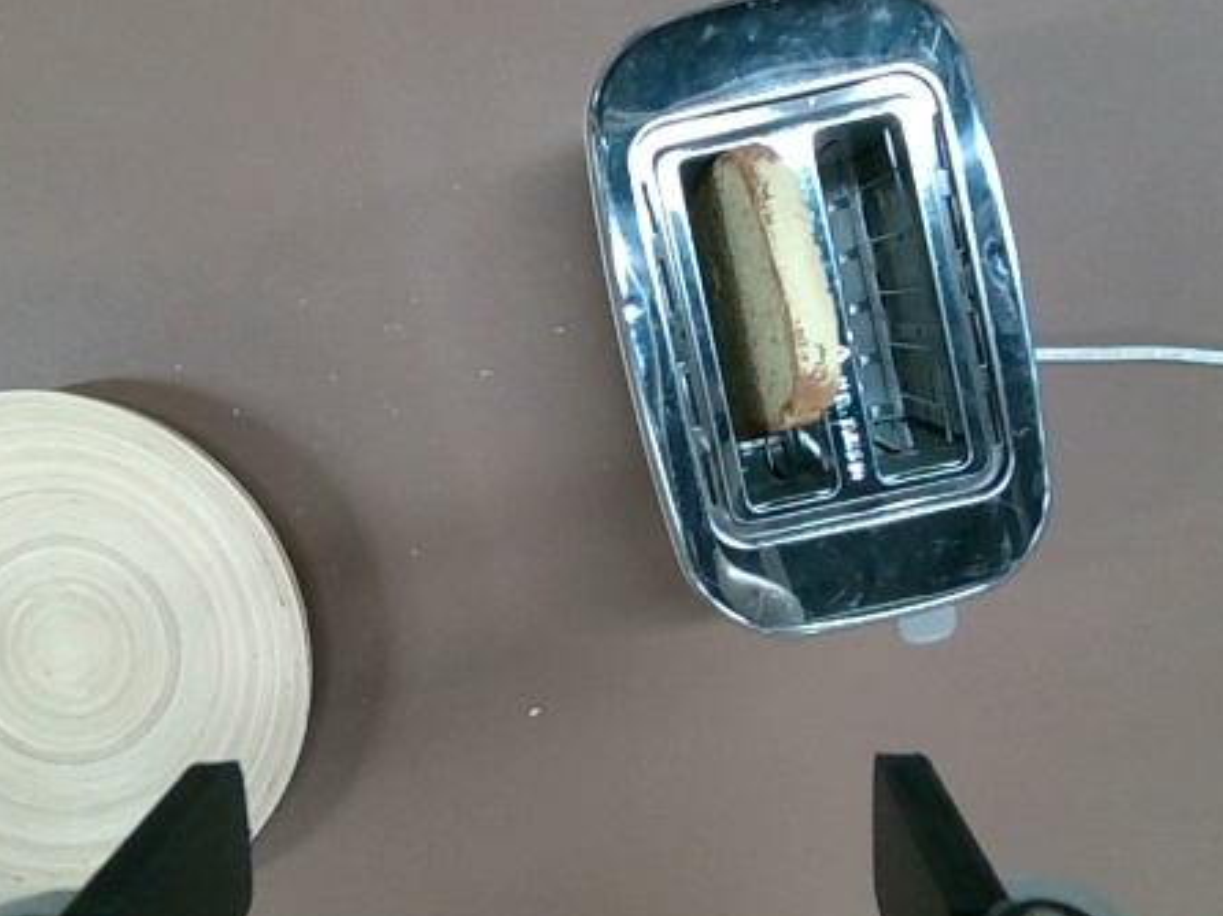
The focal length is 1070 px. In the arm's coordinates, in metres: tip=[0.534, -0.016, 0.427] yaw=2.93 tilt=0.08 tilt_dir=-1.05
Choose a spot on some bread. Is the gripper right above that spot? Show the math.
Bread: at (774, 316)
Going straight down, the gripper lands at: (646, 452)
Error right in the picture ≈ 0.053 m
Error up in the picture ≈ 0.072 m
Picture right, in the arm's axes = (cos(yaw), sin(yaw)) = (cos(2.93), sin(2.93)) = (-0.978, 0.210)
Picture up, in the arm's axes = (-sin(yaw), cos(yaw)) = (-0.210, -0.978)
Move = error right × picture right + error up × picture up = 0.053 × (-0.978, 0.210) + 0.072 × (-0.210, -0.978) = (-0.067, -0.059) m
Goal = tip + move = (0.534, -0.016) + (-0.067, -0.059) = (0.467, -0.075) m
Distance to move = √((-0.067)² + (-0.059)²) = 0.089 m
Lined up (within 0.02 m)? 0.089 ≥ 0.02, so no
